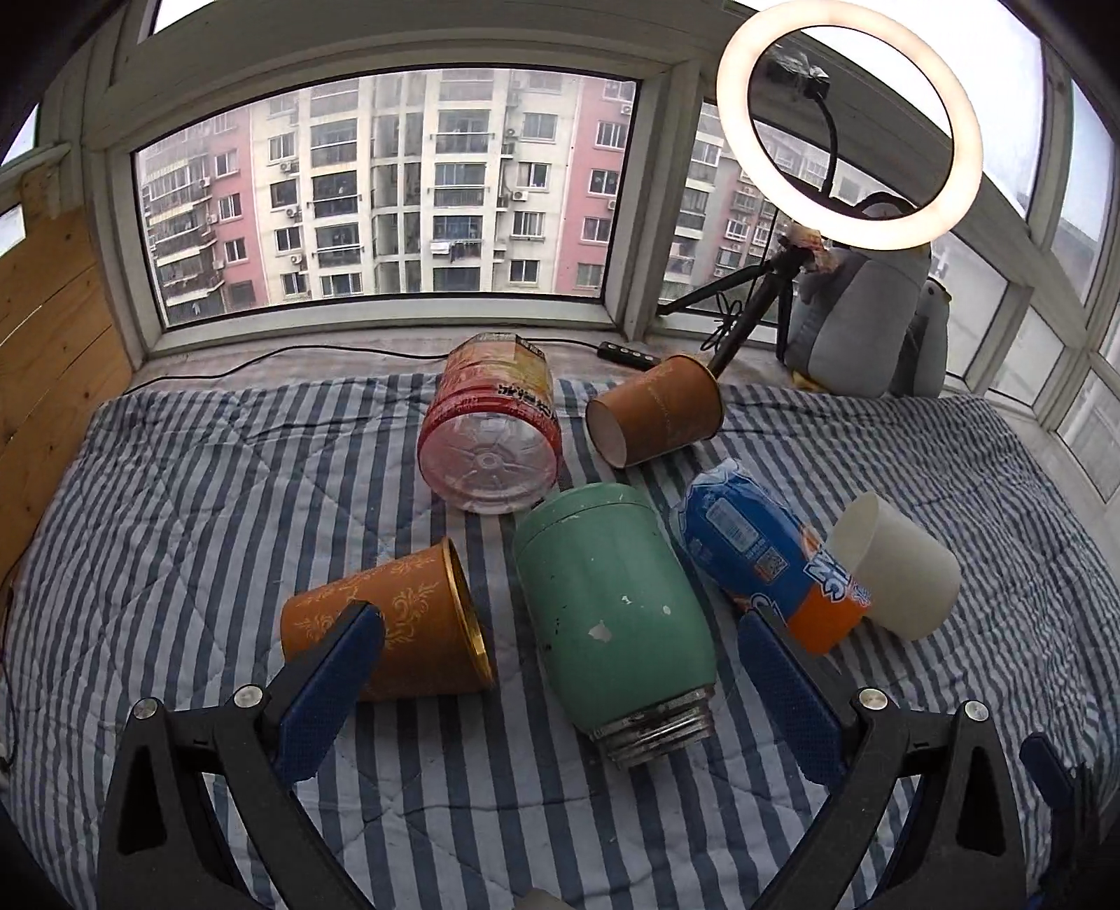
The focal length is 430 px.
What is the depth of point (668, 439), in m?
0.295
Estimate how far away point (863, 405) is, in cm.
43.2
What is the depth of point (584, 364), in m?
0.445
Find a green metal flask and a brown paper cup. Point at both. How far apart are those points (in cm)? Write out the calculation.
Green metal flask: at (624, 642), depth ≈ 15.5 cm
Brown paper cup: at (666, 409), depth ≈ 28.9 cm
Difference across the image ≈ 12.0 cm
Depth difference = 28.9 - 15.5 = 13.4 cm
Straight-line distance = √(difference across the image² + depth difference²) = √(12.0² + 13.4²) = 18.0 cm
